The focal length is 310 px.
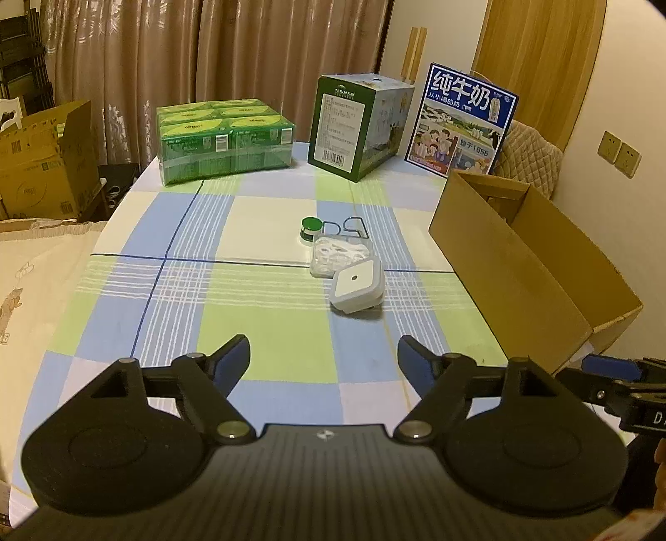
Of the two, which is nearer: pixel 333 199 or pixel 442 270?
pixel 442 270

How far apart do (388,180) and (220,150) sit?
363mm

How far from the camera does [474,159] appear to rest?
0.670m

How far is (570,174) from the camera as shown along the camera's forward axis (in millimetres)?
813

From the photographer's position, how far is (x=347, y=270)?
384 millimetres

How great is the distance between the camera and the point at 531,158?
0.766m

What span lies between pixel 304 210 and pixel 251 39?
120.5cm

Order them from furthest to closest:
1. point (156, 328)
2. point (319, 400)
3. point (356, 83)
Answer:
1. point (356, 83)
2. point (156, 328)
3. point (319, 400)

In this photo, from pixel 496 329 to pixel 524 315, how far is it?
0.191 ft

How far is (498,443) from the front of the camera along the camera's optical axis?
1.96 inches

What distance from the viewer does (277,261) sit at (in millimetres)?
419

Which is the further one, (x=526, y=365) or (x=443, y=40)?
(x=443, y=40)

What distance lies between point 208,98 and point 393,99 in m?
1.047

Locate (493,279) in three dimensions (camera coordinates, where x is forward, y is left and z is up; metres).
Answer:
(0.371, -0.225, -0.020)

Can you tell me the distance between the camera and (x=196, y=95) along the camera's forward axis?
124.1 cm

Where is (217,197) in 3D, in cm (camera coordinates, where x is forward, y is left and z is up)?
(51.1, 18.9, 11.8)

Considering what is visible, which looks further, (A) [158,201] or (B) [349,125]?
(B) [349,125]

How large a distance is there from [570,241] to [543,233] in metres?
0.067

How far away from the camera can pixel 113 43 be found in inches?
37.59

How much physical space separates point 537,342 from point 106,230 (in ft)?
2.033

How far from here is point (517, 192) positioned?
1.638 feet

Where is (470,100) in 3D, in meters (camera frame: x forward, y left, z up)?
(0.594, -0.340, 0.382)

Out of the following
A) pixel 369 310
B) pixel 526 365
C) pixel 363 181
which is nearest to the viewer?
pixel 526 365
